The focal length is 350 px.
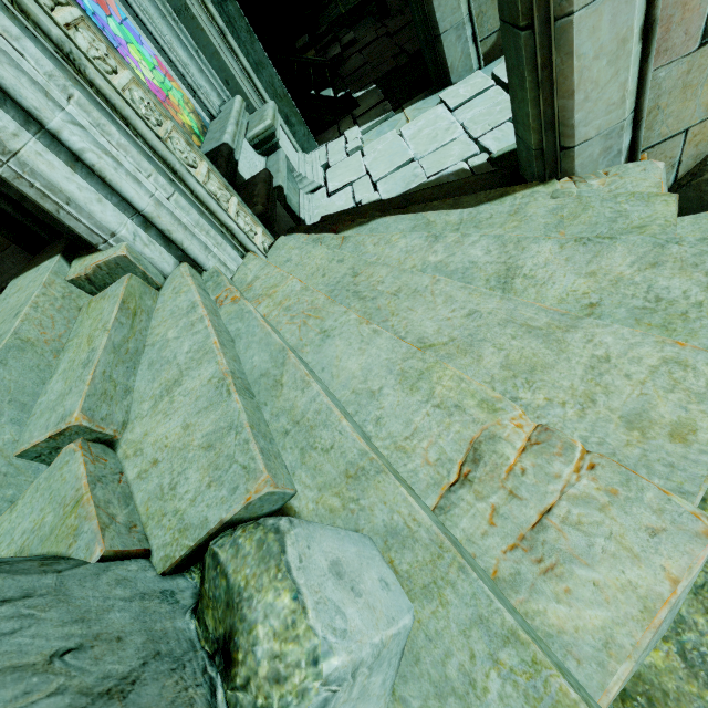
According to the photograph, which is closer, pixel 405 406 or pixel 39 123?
pixel 405 406

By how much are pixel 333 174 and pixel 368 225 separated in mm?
3004

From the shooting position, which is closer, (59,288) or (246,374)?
(246,374)

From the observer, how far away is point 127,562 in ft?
4.63

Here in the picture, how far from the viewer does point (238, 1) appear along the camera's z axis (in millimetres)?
5992

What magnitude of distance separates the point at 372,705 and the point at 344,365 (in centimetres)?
149

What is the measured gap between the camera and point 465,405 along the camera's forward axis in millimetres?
1670

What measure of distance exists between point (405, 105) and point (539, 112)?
457cm

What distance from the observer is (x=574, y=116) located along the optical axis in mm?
2760

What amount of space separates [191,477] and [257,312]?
122 cm

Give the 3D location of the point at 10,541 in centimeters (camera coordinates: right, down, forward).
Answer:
(-162, 89, 167)

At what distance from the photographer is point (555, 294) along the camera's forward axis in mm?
2107

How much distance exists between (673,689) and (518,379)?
1328 millimetres

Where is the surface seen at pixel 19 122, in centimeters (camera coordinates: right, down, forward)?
(-210, -146, 222)

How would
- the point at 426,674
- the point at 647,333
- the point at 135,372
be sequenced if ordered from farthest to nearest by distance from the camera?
the point at 135,372, the point at 647,333, the point at 426,674

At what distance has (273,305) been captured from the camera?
2854mm

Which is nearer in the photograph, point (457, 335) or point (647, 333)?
point (647, 333)

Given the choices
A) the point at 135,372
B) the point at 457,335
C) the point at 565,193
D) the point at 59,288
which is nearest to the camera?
the point at 457,335

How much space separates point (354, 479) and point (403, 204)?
12.7 feet

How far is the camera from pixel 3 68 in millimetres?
2039

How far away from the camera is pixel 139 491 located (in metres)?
1.74

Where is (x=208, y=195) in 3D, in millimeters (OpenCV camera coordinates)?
(-1286, -1403, 3129)

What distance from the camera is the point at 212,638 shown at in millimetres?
1079
